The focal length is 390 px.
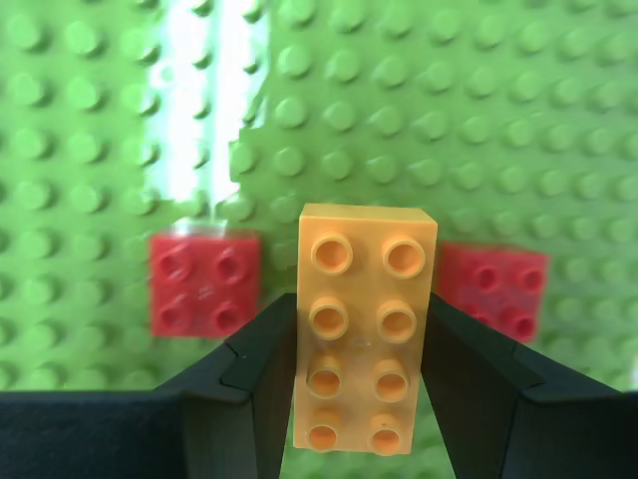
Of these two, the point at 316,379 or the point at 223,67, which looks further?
the point at 223,67

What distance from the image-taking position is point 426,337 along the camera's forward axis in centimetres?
9.4

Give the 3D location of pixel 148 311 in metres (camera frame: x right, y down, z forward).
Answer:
(-0.064, 0.026, 0.141)

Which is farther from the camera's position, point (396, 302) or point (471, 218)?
point (471, 218)

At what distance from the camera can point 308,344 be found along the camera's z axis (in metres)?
0.098

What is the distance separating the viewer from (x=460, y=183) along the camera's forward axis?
0.141 m

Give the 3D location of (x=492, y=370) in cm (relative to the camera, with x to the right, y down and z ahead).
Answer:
(2.8, 2.2, 6.6)

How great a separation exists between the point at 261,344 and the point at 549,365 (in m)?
0.050

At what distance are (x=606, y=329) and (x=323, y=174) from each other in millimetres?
134

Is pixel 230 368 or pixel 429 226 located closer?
pixel 230 368

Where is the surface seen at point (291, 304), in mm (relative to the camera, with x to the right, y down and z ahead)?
(-8, 16, 96)

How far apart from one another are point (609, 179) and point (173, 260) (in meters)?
0.159

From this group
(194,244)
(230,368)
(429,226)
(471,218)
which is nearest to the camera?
(230,368)

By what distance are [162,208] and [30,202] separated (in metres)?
0.042

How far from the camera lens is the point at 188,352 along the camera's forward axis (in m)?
0.145

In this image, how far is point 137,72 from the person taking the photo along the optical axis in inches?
4.89

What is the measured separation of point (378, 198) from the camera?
0.140 meters

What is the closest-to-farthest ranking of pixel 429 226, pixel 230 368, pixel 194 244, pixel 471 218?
1. pixel 230 368
2. pixel 429 226
3. pixel 194 244
4. pixel 471 218

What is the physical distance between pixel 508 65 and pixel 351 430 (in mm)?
129

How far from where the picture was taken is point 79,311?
138 millimetres

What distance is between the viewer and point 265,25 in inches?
4.94

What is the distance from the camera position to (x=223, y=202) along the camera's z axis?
0.441ft

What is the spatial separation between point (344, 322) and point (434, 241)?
1.14 inches
